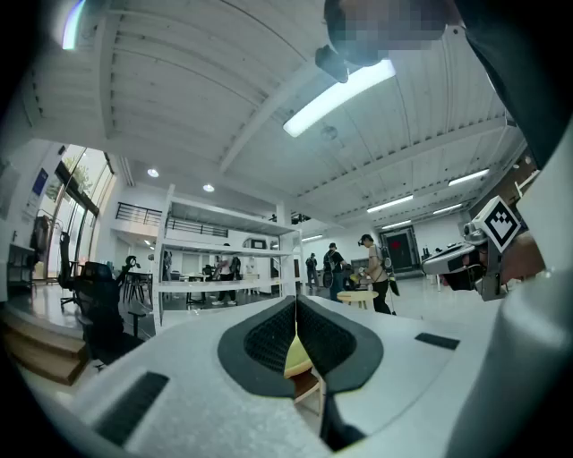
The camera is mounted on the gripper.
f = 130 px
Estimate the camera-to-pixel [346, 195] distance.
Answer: 3.3 m
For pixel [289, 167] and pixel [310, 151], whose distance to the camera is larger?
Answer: pixel [289, 167]
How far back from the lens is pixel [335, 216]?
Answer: 4.6 m
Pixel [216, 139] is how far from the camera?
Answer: 1.6 m
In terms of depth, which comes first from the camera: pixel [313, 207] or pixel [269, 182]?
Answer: pixel [269, 182]
